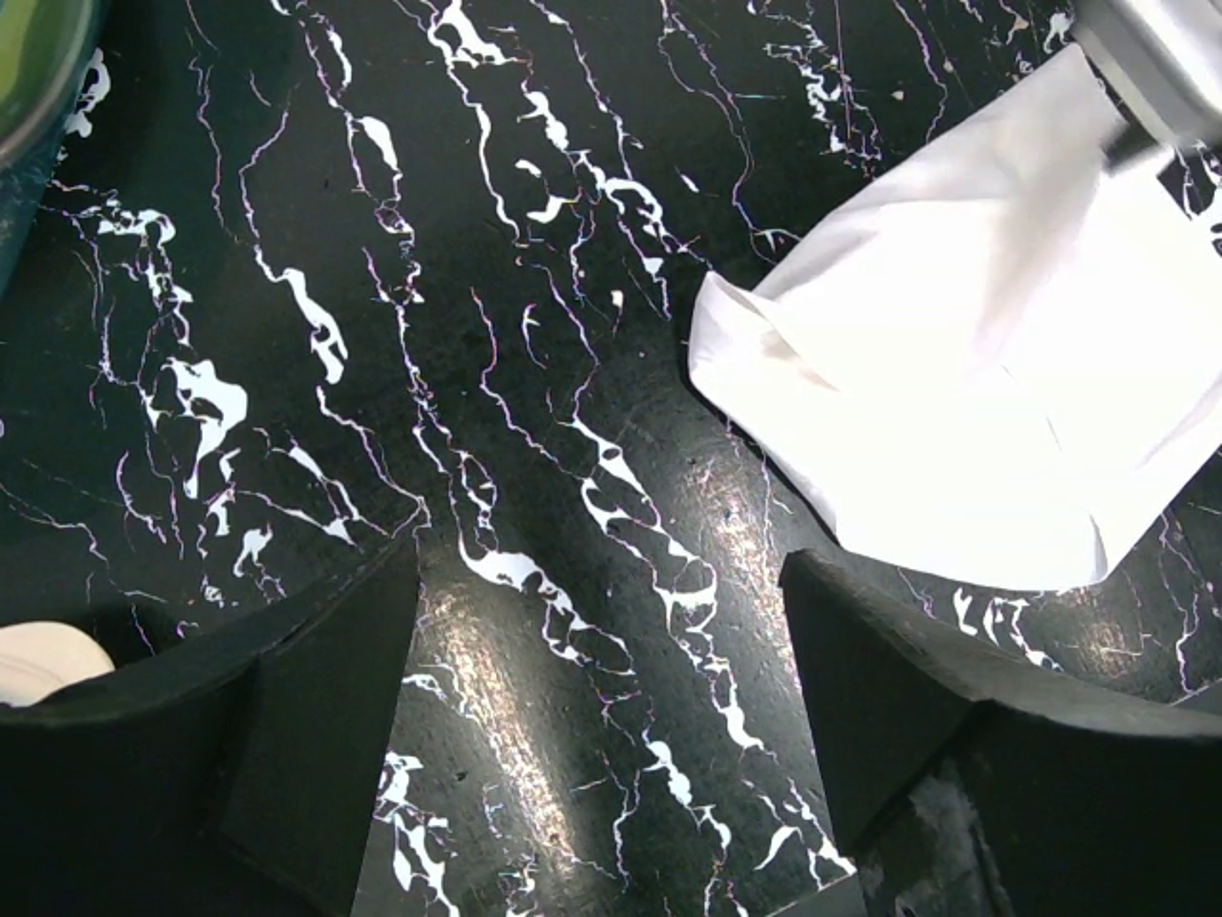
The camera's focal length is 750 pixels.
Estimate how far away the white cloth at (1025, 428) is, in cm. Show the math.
True span: about 19.4 cm
Opposite edges: (872, 186), (1114, 569)
Apparent span = sqrt((1114 - 872)^2 + (569 - 186)^2) = 453 px
Depth = focal length * true span / apparent span = 750 * 19.4 / 453 = 32.1 cm
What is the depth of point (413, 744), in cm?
30.0
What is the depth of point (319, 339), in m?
0.309
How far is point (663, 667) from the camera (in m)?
0.306
